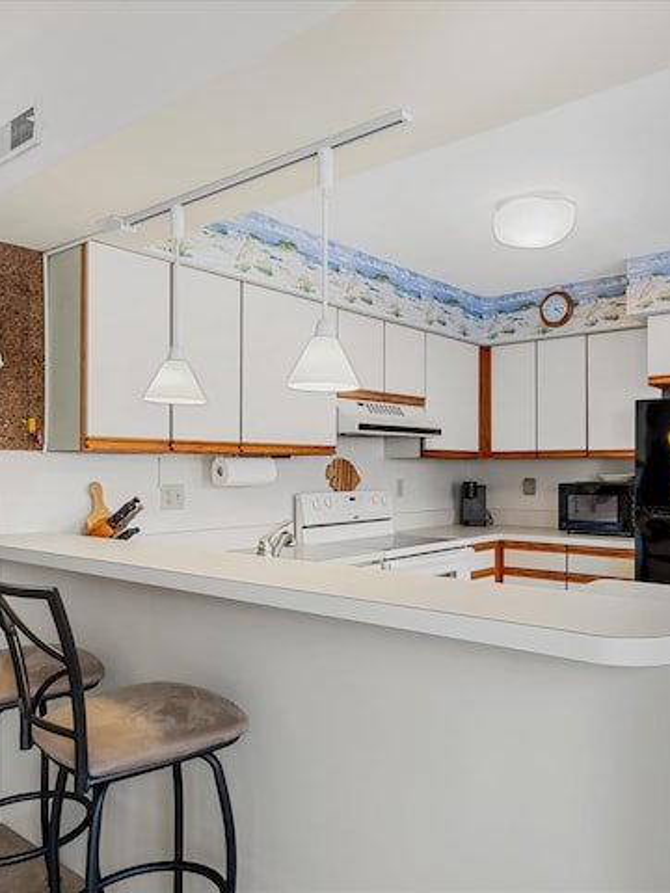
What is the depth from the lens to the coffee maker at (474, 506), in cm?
478.5
